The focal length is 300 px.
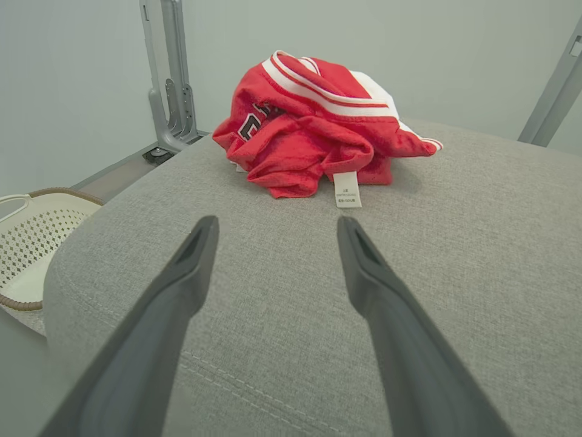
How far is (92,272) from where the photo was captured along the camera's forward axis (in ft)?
0.701

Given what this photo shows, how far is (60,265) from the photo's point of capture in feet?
0.723

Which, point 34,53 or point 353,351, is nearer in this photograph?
point 353,351

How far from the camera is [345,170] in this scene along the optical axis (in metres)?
0.259

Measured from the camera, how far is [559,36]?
59.7 cm

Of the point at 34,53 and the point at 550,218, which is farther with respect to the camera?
the point at 34,53

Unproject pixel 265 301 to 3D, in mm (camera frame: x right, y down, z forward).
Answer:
(-18, 57, 205)

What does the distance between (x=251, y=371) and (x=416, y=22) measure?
78.3 cm

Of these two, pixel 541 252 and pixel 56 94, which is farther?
pixel 56 94

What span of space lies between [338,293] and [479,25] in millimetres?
724

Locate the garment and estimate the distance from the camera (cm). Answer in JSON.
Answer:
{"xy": [314, 127], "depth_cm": 27.9}

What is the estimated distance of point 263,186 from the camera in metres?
0.277

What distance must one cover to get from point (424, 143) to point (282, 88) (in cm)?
13.9

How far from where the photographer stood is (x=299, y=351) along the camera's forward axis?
186 millimetres

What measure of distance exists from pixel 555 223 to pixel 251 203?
0.913 ft

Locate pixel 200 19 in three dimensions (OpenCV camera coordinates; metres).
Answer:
(-0.262, -0.578, 0.810)

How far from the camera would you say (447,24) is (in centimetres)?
64.6

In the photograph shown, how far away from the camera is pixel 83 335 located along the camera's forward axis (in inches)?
7.91

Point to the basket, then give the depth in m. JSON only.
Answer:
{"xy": [22, 242], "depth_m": 0.536}
